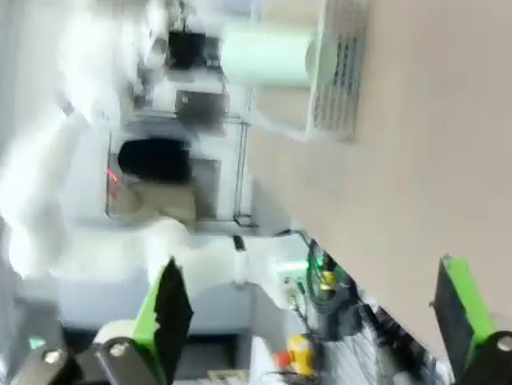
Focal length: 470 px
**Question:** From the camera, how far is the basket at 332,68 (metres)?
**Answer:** 0.590

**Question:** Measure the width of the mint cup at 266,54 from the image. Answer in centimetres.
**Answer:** 7.8

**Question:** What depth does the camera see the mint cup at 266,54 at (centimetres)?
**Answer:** 61.4

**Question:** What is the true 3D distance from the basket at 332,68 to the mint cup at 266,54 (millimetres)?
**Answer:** 91

